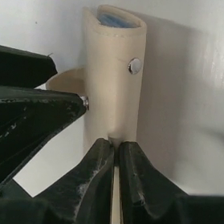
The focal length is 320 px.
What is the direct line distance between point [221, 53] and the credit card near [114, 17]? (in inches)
Just about 2.4 in.

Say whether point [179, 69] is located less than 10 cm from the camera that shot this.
no

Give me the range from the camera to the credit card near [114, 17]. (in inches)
6.8 in from the camera.

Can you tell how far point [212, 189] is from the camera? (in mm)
Its depth is about 174 mm.

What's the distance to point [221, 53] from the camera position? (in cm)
Around 14.4 cm.

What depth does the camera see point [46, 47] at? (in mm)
Around 253 mm.

